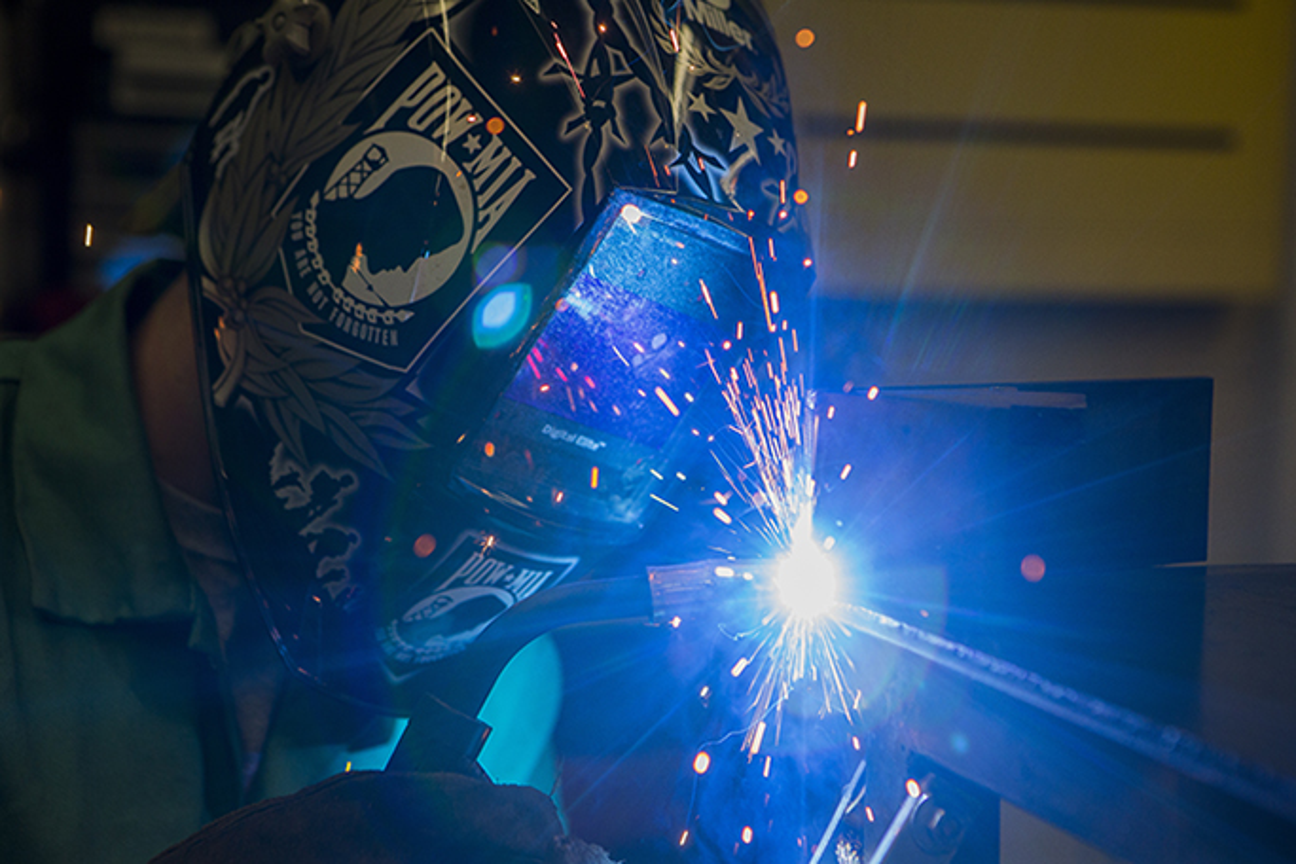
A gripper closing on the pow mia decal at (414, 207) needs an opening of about 8.1 cm.
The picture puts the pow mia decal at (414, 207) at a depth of 34.9 cm.
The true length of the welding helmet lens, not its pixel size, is 14.3 cm.
